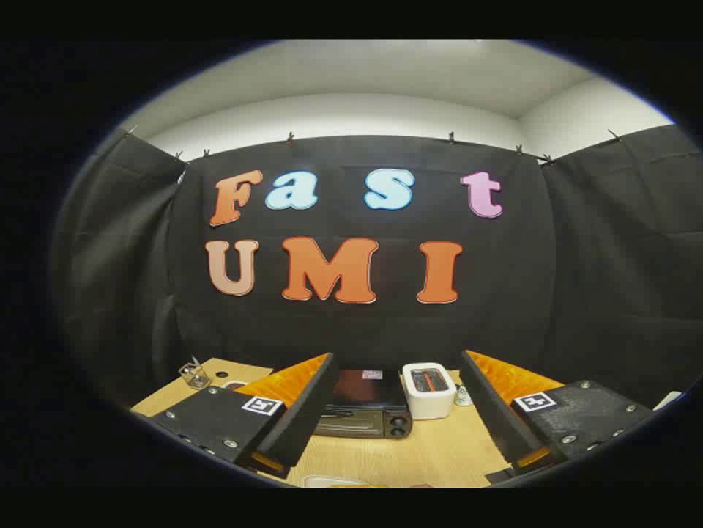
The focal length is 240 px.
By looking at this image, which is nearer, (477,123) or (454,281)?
(454,281)

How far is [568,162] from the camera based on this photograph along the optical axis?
766mm

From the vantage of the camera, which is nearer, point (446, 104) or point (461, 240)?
point (461, 240)

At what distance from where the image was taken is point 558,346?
0.770 m

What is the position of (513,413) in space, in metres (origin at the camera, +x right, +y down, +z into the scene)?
(0.057, 0.066, 0.057)

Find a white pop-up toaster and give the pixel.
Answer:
[428, 390]

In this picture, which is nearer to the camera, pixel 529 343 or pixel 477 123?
pixel 529 343

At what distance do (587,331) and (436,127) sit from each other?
2012 millimetres

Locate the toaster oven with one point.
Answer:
(365,411)

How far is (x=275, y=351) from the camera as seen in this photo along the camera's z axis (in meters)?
0.995

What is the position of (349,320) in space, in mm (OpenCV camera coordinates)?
(-13, 265, 962)

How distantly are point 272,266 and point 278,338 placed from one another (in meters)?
0.361

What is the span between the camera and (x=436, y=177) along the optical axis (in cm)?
96.6

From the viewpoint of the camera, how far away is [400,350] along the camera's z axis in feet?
3.031

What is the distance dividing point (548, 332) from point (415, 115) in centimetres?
211.8

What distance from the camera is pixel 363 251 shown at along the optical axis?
0.967 m

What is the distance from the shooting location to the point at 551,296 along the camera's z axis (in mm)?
855

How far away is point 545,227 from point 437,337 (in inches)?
32.49

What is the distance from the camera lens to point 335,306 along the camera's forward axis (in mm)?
973
